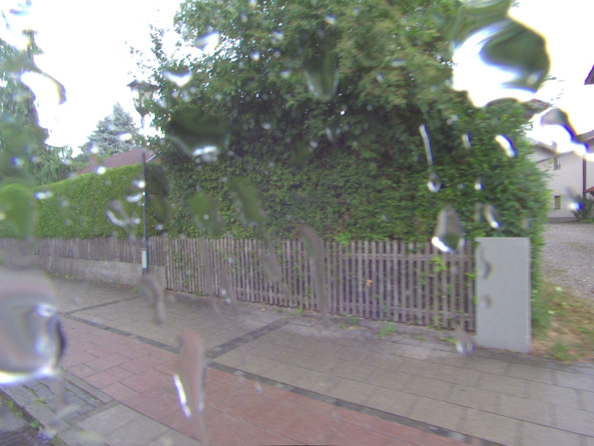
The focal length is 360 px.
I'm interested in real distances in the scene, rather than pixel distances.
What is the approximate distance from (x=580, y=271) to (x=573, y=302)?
10.6 feet

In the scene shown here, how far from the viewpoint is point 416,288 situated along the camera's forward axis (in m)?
4.46

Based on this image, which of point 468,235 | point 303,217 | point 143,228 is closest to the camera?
point 468,235

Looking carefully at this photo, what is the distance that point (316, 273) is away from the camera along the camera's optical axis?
204 inches

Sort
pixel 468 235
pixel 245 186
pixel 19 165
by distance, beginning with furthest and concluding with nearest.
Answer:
pixel 19 165
pixel 245 186
pixel 468 235

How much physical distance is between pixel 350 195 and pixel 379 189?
0.53 m

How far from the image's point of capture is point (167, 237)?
23.7 ft

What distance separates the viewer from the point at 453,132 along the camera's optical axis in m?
4.47

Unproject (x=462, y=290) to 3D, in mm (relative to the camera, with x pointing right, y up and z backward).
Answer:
(1871, -736, -4092)

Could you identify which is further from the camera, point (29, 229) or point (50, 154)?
point (50, 154)

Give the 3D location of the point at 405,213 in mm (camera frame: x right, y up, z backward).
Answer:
(1359, 119, -4540)

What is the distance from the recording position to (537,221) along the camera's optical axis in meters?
4.05

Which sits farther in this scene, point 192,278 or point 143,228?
point 143,228

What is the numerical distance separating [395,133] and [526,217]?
1725 mm

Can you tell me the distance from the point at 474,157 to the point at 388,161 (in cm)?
112

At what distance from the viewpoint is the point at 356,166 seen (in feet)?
16.2

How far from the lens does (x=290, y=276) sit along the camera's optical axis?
5.46 metres

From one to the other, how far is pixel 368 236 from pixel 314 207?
2.93 ft

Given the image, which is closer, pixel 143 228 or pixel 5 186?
pixel 143 228

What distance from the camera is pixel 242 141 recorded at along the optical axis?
232 inches

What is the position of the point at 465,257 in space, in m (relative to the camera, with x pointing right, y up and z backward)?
(1.89, -0.37, -4.08)

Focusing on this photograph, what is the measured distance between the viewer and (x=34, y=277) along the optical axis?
1010 cm

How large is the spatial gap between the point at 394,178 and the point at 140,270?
578 centimetres
